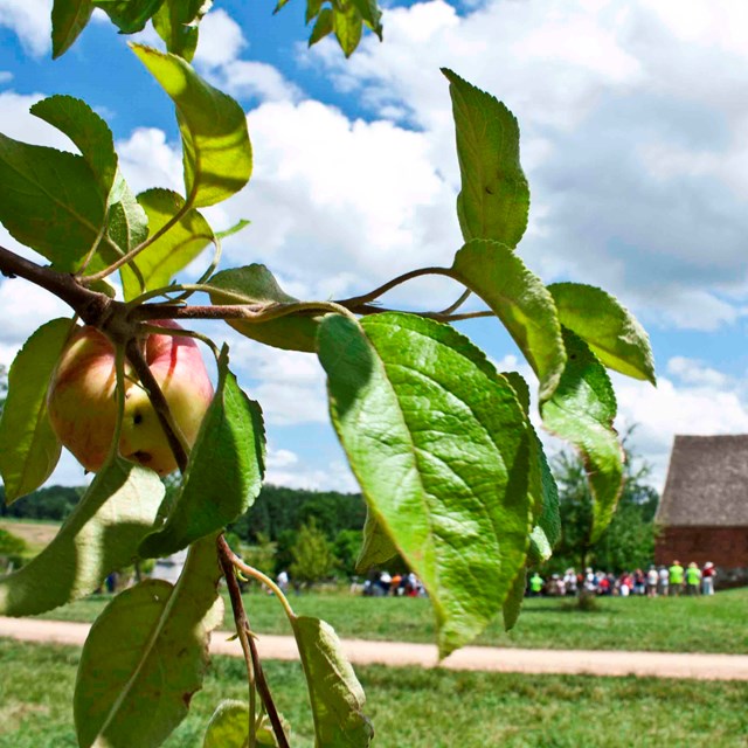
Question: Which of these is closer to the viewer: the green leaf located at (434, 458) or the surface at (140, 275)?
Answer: The green leaf located at (434, 458)

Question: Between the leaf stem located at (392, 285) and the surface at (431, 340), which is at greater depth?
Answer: The leaf stem located at (392, 285)

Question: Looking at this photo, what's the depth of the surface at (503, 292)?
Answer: 17.9 inches

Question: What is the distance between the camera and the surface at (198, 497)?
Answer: 17.4 inches

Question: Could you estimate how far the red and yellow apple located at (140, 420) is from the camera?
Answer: 23.4 inches

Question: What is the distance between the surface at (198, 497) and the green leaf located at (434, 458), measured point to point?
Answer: 3.5 inches

